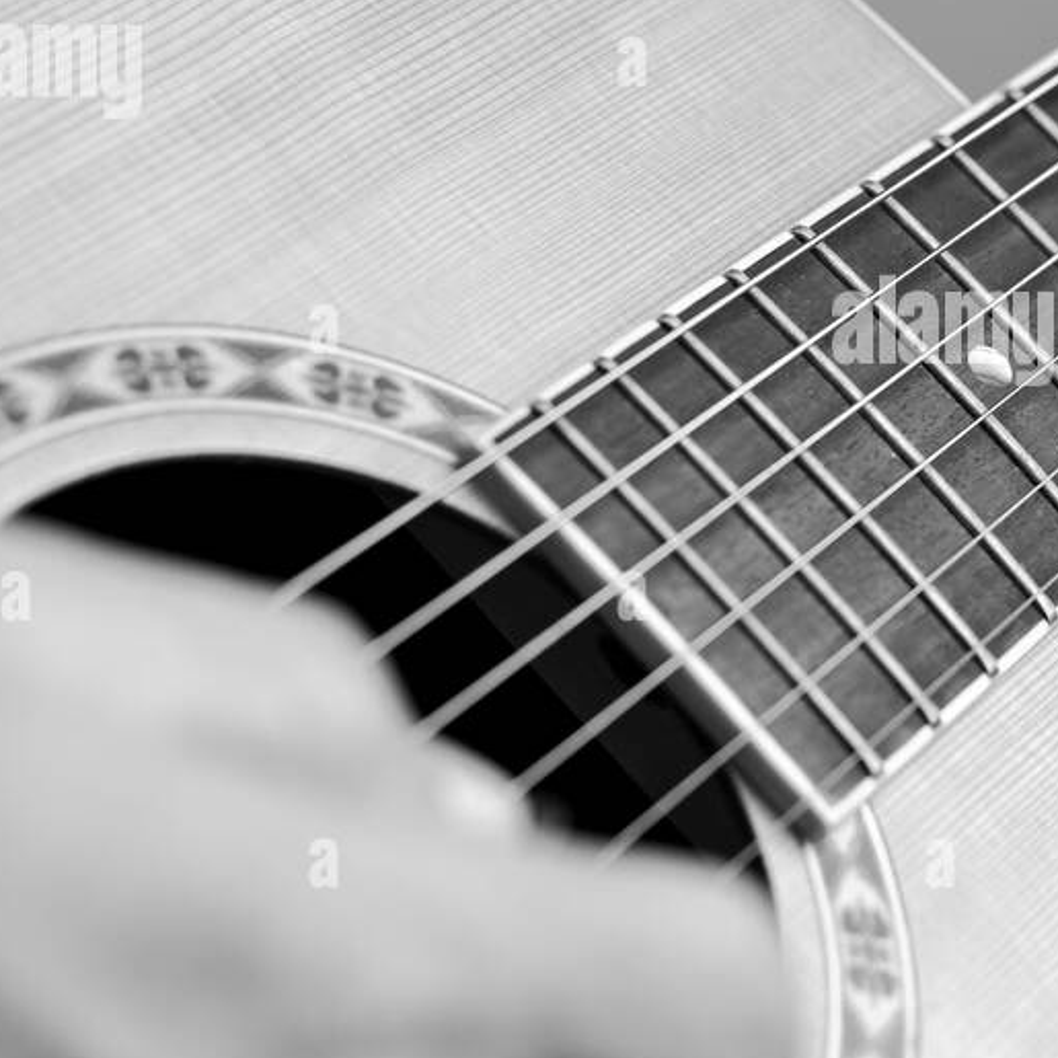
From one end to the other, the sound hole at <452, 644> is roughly 10 centimeters.
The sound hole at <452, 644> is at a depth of 37 centimeters.
